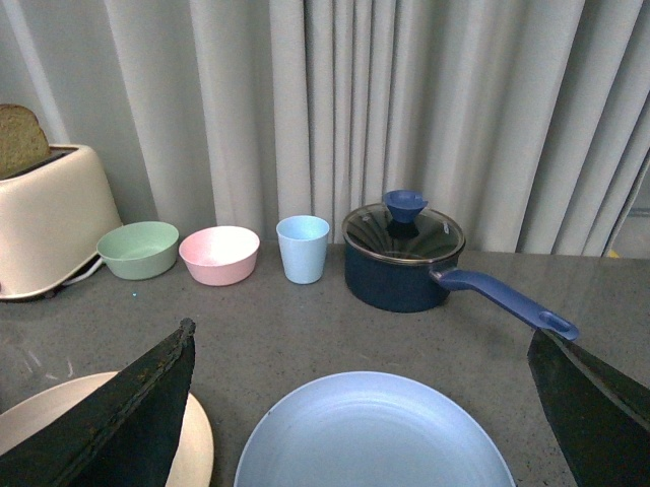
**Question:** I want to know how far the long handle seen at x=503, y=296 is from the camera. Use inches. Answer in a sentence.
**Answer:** The depth of the long handle seen at x=503, y=296 is 16.7 inches.

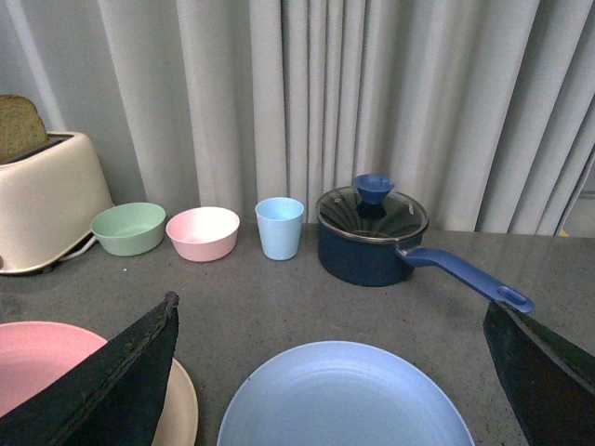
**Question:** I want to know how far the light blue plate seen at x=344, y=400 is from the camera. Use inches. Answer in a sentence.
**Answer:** The depth of the light blue plate seen at x=344, y=400 is 14.9 inches.

